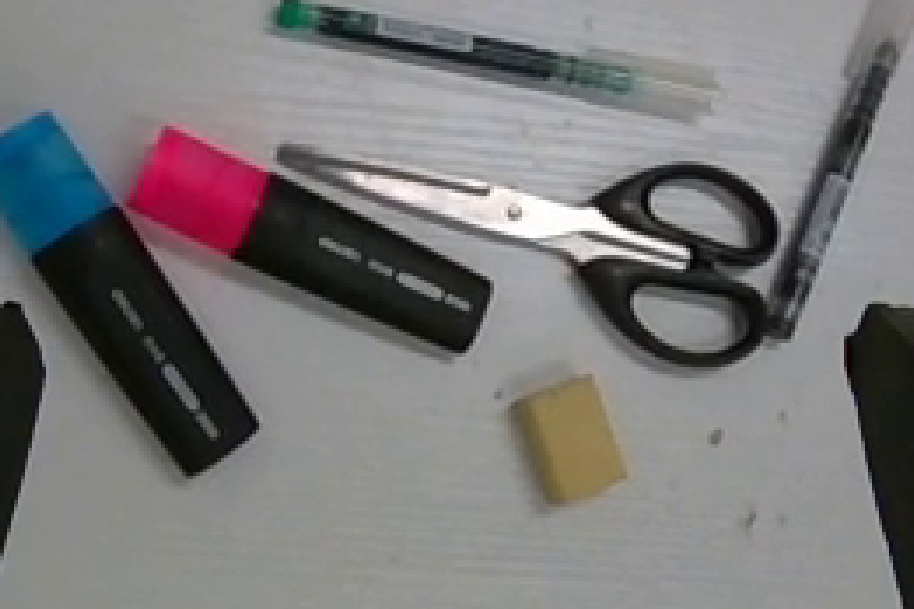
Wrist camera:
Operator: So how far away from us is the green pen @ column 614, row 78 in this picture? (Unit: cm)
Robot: 43 centimetres.
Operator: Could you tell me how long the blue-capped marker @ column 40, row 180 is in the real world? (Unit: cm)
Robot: 10 centimetres.
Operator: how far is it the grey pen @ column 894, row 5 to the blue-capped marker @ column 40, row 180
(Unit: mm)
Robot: 290 millimetres.
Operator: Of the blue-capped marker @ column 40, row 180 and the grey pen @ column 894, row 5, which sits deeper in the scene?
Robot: The grey pen.
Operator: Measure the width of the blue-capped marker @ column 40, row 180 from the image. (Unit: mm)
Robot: 25 millimetres.
